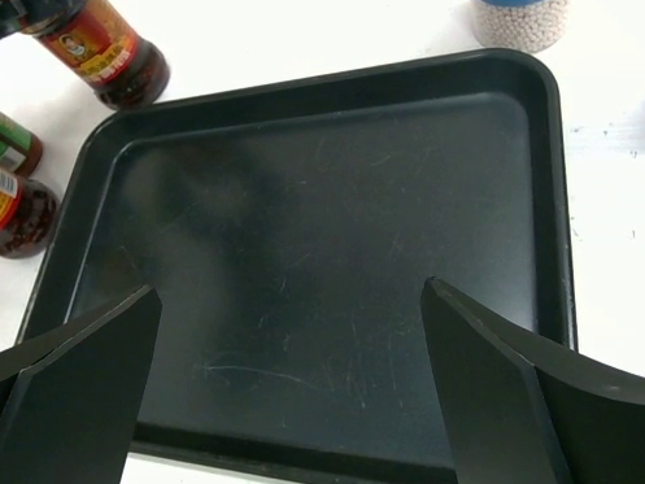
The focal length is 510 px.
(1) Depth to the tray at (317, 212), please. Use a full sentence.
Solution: The depth at the tray at (317, 212) is 32.1 cm.
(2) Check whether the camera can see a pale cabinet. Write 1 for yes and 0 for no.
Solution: 0
